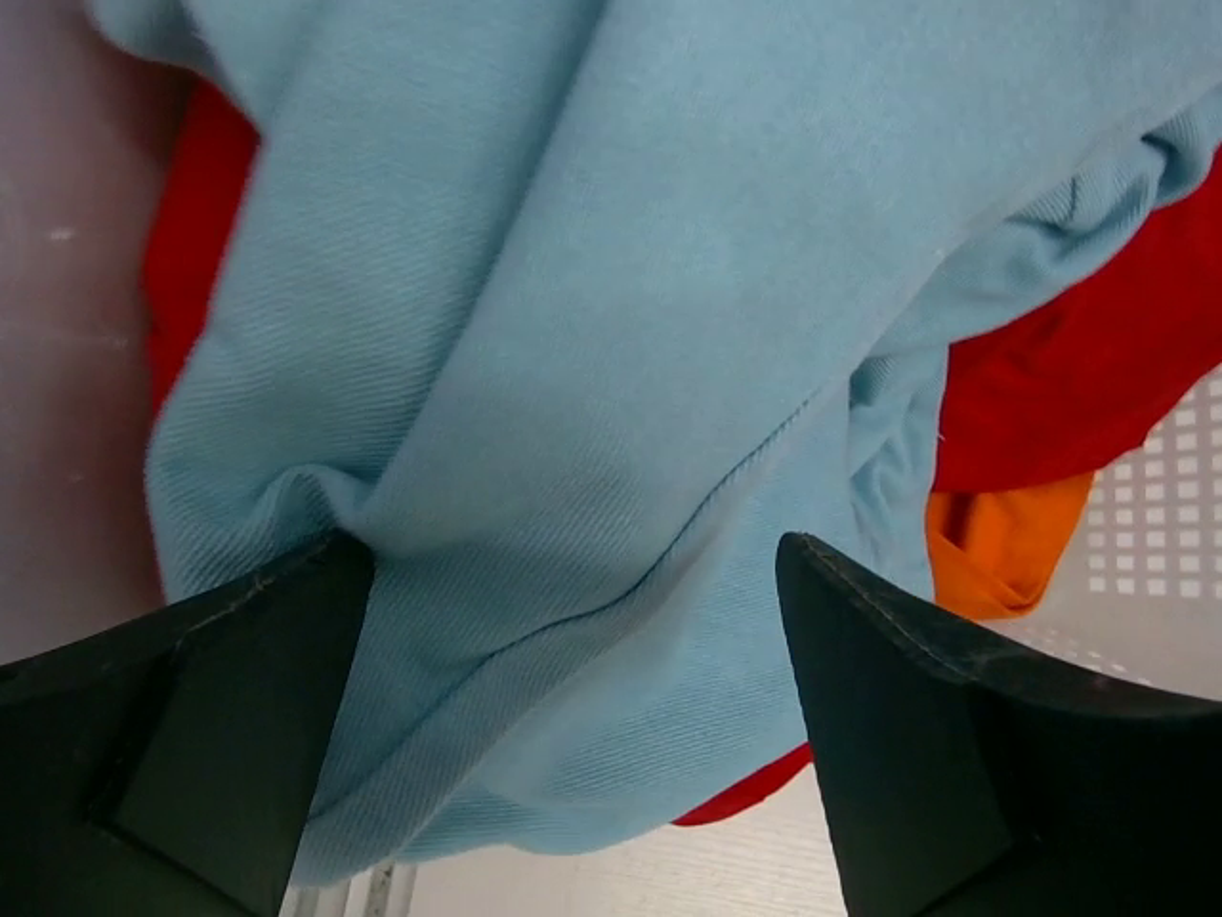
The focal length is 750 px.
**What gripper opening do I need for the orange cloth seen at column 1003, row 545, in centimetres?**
6.7 centimetres

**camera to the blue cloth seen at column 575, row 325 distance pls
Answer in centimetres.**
12.2 centimetres

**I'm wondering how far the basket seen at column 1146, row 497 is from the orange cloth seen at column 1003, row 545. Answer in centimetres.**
6.2 centimetres

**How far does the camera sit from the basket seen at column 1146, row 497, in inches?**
13.0 inches

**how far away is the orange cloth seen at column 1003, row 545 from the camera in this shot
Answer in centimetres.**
34.8 centimetres

